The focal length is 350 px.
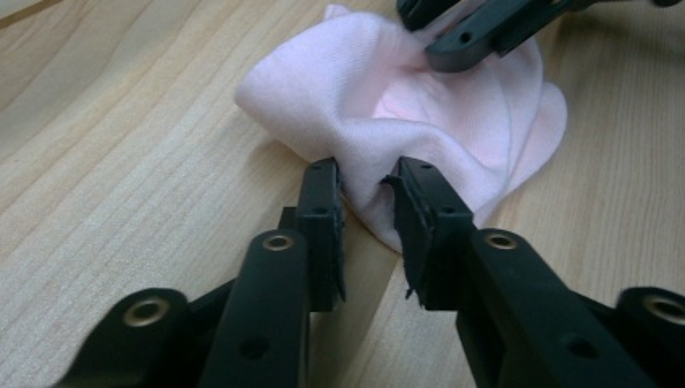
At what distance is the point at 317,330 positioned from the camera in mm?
96

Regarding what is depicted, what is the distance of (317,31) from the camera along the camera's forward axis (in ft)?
0.30

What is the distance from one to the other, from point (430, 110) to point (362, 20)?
0.04 metres

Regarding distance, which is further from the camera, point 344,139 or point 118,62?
point 118,62

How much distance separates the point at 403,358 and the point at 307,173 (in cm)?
5.7

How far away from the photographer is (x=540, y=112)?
0.392 feet

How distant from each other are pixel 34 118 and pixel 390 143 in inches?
4.31

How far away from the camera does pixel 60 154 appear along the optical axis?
0.10m

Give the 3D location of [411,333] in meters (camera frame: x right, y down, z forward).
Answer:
(0.020, 0.040, 0.100)

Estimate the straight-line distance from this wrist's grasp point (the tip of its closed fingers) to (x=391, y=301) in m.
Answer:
0.03

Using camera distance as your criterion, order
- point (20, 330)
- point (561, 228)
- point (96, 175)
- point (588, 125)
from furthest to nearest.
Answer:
point (588, 125)
point (561, 228)
point (96, 175)
point (20, 330)

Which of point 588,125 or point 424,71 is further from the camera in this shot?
point 588,125

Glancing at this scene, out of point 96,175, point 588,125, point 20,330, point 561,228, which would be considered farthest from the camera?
point 588,125

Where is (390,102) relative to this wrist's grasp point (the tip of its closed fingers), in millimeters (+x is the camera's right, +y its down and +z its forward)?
(5, -31, 2)

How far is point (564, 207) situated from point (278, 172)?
0.352 ft

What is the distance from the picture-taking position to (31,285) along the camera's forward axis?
0.09 m

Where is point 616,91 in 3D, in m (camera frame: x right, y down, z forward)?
(0.136, -0.051, 0.172)

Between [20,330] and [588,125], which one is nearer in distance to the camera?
[20,330]

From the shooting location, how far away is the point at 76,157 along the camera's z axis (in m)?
0.10

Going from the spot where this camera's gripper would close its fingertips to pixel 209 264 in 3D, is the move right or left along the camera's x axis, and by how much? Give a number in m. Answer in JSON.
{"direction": "left", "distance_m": 0.047}

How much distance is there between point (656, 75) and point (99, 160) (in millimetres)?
260

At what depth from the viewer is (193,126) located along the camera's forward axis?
11.7 centimetres

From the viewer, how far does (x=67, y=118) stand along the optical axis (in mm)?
110

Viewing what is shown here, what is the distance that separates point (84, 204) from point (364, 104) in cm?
8.5

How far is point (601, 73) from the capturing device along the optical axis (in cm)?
17.7

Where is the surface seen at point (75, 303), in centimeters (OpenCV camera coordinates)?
(-6.8, 2.7, 8.8)

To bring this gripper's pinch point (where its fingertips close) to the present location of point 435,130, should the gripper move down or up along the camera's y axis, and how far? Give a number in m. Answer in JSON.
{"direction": "up", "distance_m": 0.020}
